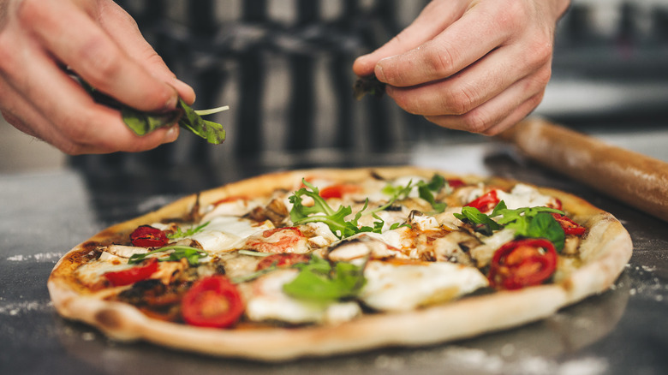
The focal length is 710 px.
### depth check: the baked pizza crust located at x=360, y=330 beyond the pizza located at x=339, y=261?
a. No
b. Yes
a.

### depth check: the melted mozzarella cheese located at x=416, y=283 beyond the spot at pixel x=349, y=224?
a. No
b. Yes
a.

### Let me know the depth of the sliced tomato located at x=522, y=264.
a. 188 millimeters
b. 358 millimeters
b.

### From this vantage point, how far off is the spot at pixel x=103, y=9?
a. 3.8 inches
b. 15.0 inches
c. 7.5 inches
b.

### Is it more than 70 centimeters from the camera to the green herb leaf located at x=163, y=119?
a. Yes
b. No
b.

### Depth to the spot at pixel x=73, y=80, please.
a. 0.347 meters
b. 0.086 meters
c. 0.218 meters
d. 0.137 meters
a.

